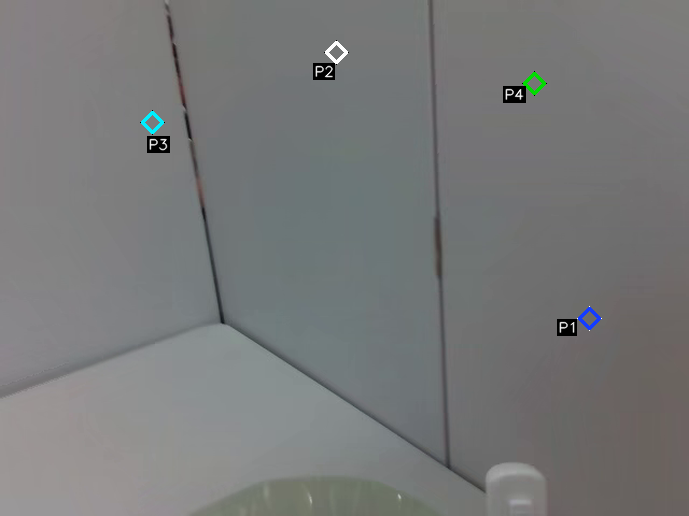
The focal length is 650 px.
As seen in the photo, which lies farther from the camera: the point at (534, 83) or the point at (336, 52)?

point at (336, 52)

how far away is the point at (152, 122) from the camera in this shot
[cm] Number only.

72.1

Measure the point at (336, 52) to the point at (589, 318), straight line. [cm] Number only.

27.1

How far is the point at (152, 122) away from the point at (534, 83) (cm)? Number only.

48.0

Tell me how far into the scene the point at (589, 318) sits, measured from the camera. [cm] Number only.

38.7

